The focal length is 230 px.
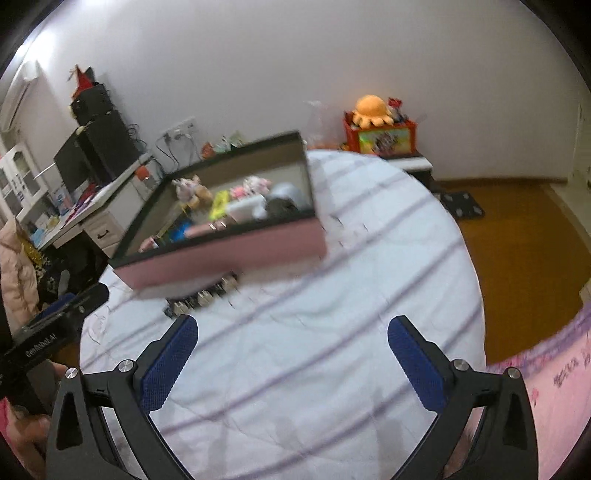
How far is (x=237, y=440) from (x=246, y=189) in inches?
11.52

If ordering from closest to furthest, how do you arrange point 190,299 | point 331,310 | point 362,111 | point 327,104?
point 331,310, point 190,299, point 362,111, point 327,104

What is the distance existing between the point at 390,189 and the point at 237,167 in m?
0.27

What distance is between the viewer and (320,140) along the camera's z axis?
3.416 ft

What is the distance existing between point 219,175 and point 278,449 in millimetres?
418

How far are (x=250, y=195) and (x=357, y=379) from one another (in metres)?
0.25

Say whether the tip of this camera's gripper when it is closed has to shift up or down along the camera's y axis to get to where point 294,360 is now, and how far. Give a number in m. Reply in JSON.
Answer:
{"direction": "down", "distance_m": 0.046}

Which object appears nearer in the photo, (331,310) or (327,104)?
(331,310)

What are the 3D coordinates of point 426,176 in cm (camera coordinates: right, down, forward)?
(62.0, -35.4, 87.5)

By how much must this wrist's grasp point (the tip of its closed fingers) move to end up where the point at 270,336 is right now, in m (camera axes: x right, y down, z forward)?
(-0.018, 0.033, 0.053)

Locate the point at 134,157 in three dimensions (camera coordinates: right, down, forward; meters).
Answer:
(-0.926, -0.569, 1.026)

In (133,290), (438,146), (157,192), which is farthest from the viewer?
(438,146)

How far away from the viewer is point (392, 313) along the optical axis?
6.53 inches

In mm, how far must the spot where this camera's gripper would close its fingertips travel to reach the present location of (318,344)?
54

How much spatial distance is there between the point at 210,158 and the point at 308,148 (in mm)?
814

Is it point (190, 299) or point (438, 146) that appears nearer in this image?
point (190, 299)

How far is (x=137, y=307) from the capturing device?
24.5cm

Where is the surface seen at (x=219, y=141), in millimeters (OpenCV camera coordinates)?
(-405, -629, 1136)

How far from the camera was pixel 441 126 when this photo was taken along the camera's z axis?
3.185ft

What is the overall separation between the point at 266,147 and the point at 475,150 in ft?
4.99

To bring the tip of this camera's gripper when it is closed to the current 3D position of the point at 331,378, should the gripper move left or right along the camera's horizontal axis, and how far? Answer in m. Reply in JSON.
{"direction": "right", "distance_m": 0.028}

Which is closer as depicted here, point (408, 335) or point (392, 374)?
point (408, 335)

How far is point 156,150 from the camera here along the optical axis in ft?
3.71

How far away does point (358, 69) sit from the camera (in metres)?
0.82

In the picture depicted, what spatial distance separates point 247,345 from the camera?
0.18 metres

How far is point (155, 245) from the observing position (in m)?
0.29

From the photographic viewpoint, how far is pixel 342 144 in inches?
43.33
